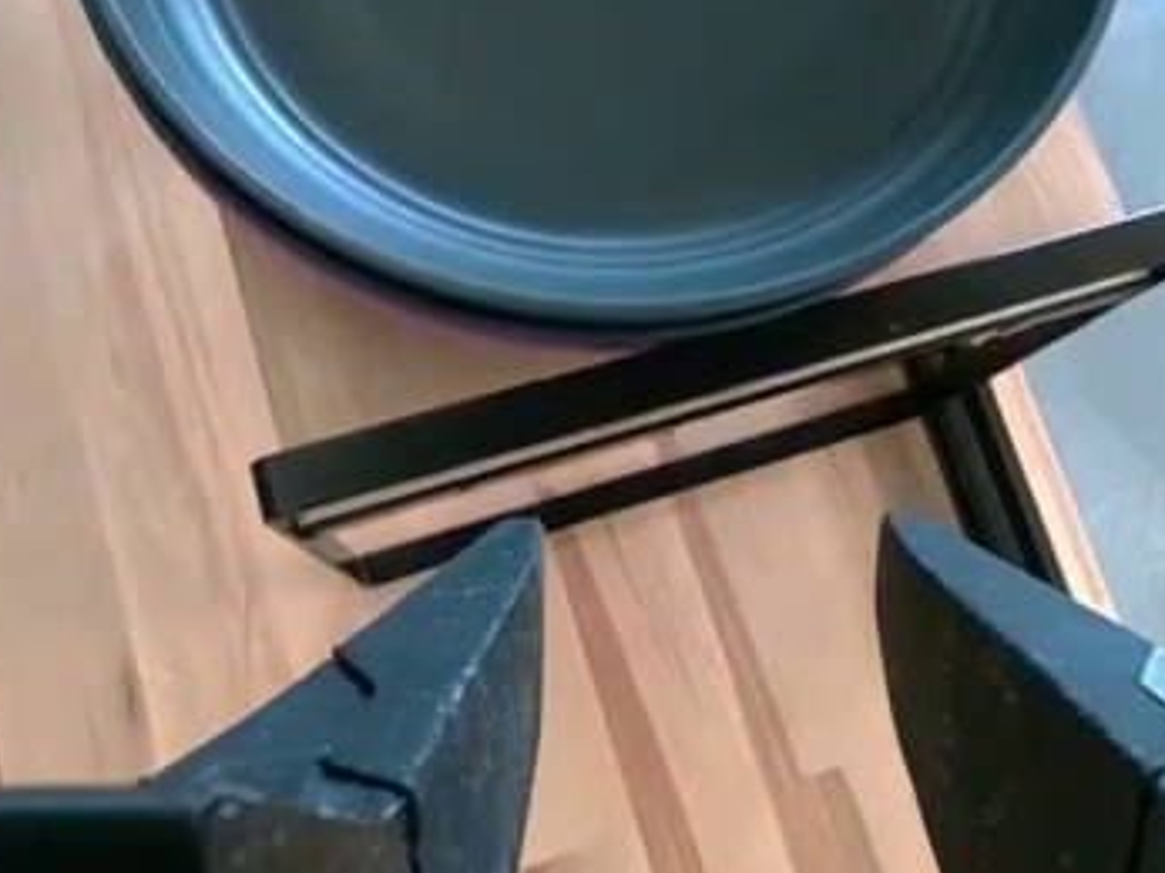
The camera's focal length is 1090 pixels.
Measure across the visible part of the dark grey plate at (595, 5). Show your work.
True size ~ 16.8 cm
Opposite edges: (109, 53), (1089, 53)
Size in pixels = 1089 - 109 = 980 px
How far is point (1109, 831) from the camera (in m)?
0.066
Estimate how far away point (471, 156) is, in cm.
19.6
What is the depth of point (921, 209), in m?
0.185
